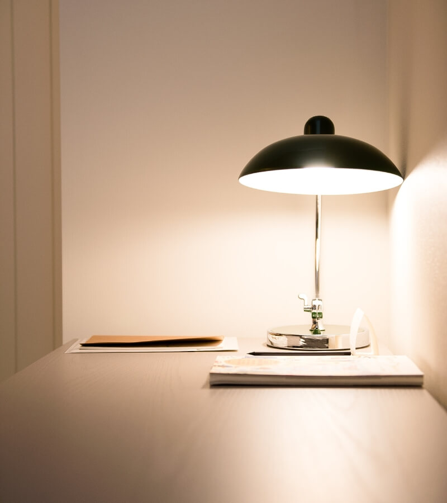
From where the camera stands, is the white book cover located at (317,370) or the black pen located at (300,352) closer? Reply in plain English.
Measured from the camera, the closer of the white book cover located at (317,370) and the black pen located at (300,352) is the white book cover.

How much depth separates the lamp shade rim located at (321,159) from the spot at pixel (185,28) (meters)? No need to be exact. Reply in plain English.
In this image, the spot at pixel (185,28) is behind the lamp shade rim located at (321,159) by roughly 0.4 m.

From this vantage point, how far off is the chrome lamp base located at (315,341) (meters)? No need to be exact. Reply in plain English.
The distance between the lens and the chrome lamp base located at (315,341) is 1.3 m.

